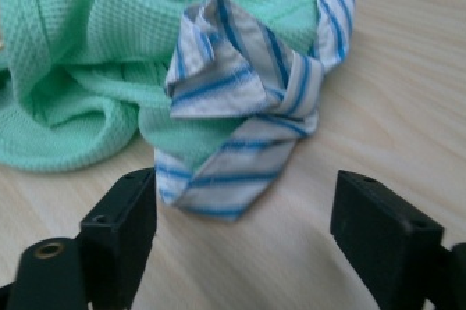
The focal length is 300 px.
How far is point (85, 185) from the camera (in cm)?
14.0
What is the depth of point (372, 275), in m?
0.07
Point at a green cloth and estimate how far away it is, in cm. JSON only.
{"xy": [73, 79], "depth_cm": 16.1}
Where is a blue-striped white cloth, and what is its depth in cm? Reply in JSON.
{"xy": [238, 75], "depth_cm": 11.4}
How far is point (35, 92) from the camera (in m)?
0.15
